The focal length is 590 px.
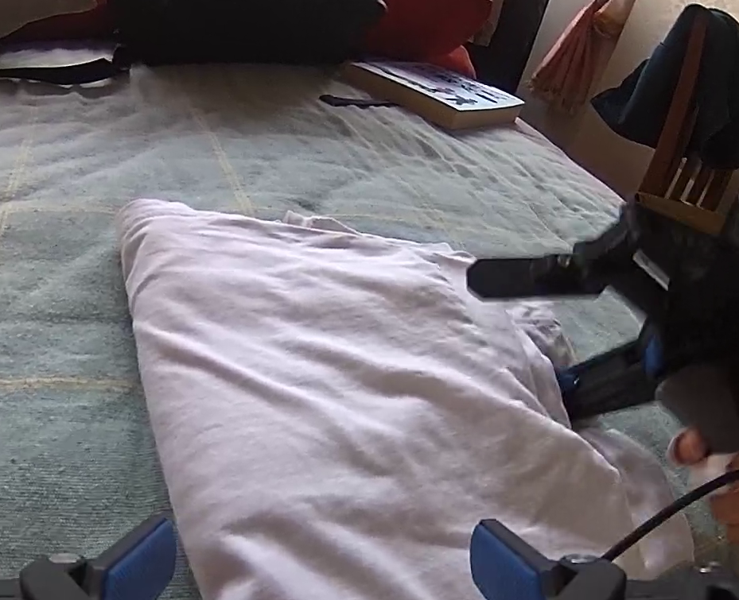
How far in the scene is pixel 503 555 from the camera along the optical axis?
0.114 m

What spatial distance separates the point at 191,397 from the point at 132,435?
0.032m

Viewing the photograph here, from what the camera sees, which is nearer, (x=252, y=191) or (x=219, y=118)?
(x=252, y=191)

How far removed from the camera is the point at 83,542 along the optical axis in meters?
0.176

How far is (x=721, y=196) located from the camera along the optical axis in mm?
1394

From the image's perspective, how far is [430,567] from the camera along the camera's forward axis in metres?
0.188

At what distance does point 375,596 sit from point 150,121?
0.453m

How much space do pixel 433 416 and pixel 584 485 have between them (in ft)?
0.230

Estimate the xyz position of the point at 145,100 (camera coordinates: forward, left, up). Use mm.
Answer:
(534, 213, 202)

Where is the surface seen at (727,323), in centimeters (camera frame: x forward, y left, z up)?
(22.0, -15.2, -0.5)

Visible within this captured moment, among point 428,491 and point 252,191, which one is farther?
point 252,191

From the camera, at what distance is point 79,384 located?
0.233 m

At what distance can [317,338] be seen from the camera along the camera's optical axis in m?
0.272

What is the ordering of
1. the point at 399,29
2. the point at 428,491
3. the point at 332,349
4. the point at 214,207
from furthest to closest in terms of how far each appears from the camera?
the point at 399,29 → the point at 214,207 → the point at 332,349 → the point at 428,491

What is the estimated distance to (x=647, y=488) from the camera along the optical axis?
26.9 cm

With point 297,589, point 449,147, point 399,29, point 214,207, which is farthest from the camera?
point 399,29

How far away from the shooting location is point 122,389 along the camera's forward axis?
24.0 cm

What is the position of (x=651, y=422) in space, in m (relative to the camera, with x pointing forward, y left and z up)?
(0.352, -0.185, -0.074)

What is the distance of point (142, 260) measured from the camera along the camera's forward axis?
0.288 metres

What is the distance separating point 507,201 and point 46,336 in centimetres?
45.1

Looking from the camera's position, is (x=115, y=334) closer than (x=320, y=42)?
Yes

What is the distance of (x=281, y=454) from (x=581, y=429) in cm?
18.0

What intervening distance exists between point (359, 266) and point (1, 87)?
1.495 ft
